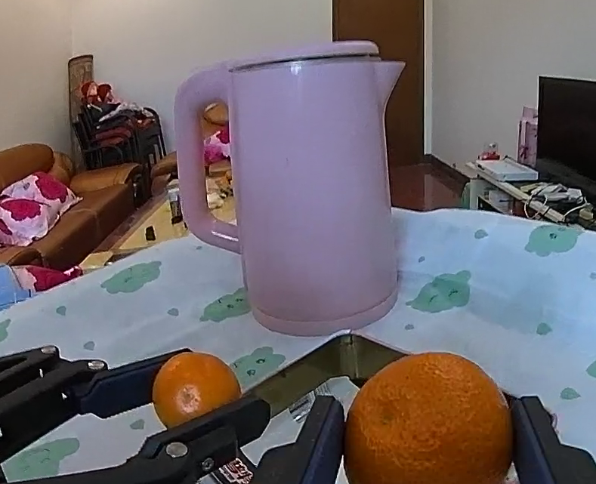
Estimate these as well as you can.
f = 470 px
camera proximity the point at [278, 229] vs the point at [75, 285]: The point at [278, 229]
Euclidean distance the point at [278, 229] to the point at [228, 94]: 4.7 in
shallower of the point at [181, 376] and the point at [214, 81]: The point at [181, 376]
